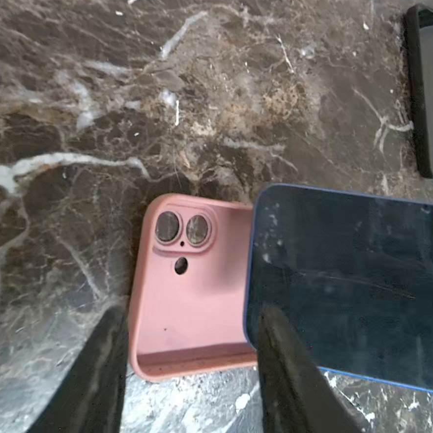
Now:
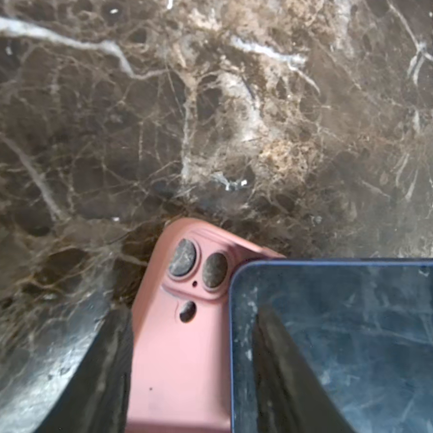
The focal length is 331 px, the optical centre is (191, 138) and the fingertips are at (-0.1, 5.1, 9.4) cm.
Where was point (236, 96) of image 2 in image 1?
[230, 184]
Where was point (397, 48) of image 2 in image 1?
[363, 125]
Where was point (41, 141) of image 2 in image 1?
[86, 240]
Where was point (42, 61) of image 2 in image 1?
[87, 179]
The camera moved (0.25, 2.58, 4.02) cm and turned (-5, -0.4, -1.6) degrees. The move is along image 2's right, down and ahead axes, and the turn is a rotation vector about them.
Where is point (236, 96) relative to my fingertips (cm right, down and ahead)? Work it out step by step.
Match in image 1: (230, 184)
Lens distortion: small, but non-square pixels can throw off triangulation
Depth by eye ≈ 14.5 cm
Right of the camera = (x - centre x) × depth / focal length = (236 - 191) × 14.5 / 331 = 2.0 cm
Down from the camera = (y - centre y) × depth / focal length = (96 - 138) × 14.5 / 331 = -1.8 cm
Offset = (right, down, depth) - fingertips = (2.0, -1.8, 14.5) - (-0.1, 5.1, 9.4) = (2.1, -6.9, 5.1) cm
Is that point where the fingertips would close? no
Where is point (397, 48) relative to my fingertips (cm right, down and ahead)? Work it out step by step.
Match in image 1: (363, 125)
Lens distortion: small, but non-square pixels can throw off triangulation
Depth by eye ≈ 21.4 cm
Right of the camera ≈ 13.4 cm
Down from the camera ≈ -5.4 cm
Offset = (right, down, depth) - fingertips = (13.4, -5.4, 21.4) - (-0.1, 5.1, 9.4) = (13.5, -10.5, 12.0) cm
Is that point where the fingertips would close? no
